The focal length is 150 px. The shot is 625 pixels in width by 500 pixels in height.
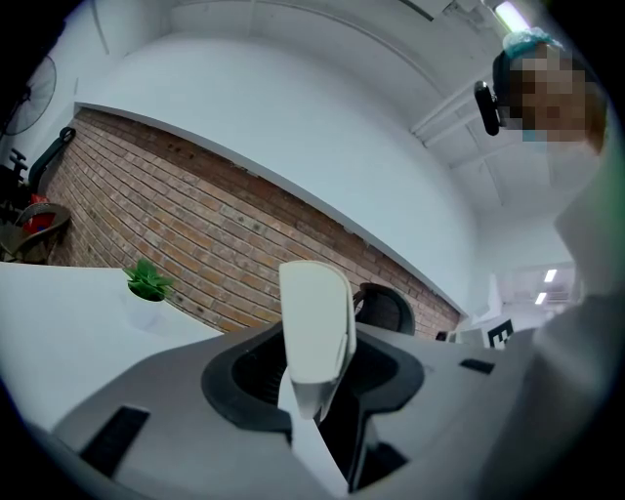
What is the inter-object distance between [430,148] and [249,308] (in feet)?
7.354

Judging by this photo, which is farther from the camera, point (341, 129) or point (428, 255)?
point (428, 255)

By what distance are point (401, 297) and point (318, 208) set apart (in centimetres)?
55.7

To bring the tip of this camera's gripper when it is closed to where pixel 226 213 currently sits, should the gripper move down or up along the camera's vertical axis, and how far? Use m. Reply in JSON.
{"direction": "up", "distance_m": 0.228}

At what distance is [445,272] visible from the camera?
3.436 ft

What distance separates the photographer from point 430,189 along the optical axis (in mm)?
1076

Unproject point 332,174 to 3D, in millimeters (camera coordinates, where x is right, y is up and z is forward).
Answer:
(102, 390, 717)

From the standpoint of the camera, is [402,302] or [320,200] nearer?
[402,302]

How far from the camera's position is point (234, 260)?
0.640 meters

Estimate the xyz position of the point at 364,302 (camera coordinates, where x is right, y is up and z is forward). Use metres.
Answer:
(0.188, -0.193, 0.501)

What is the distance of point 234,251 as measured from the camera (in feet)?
2.117

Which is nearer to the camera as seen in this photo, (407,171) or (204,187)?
(204,187)

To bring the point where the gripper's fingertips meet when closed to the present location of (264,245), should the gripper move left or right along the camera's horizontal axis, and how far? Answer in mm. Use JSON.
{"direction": "left", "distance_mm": 244}

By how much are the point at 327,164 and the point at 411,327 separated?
2.585 feet

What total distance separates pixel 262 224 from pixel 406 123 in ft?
5.875

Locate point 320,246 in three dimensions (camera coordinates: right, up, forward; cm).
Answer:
(4.3, 1.4, 79.6)

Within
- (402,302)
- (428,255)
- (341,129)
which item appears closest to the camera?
(402,302)

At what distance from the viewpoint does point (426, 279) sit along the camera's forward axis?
957 millimetres

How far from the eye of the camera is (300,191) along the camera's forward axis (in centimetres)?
67.7

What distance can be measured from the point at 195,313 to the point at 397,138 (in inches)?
73.41

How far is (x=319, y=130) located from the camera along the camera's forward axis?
0.728 m

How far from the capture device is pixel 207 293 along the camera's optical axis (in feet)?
1.901

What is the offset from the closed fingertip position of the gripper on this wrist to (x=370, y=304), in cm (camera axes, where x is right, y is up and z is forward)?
(19.3, -13.9, 36.8)

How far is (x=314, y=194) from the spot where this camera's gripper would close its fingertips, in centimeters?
63.7

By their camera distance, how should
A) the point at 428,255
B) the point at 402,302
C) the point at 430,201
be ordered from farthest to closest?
the point at 430,201 > the point at 428,255 > the point at 402,302

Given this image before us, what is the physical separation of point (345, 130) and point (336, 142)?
0.159m

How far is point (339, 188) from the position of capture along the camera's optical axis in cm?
72.1
